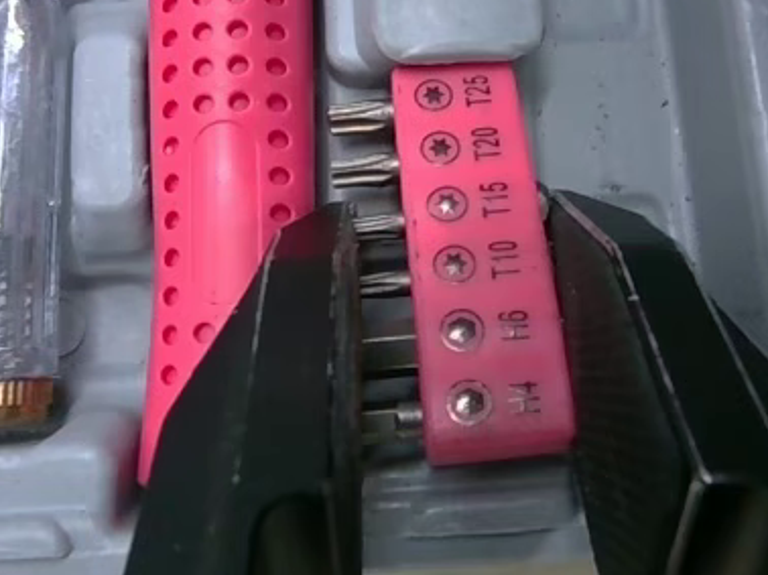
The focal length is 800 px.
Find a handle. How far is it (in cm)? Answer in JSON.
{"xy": [232, 94], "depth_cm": 9.4}
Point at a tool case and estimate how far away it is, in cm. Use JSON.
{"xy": [665, 98], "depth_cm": 10.7}
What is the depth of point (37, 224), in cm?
9.7
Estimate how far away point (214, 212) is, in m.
0.091
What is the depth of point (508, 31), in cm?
9.6
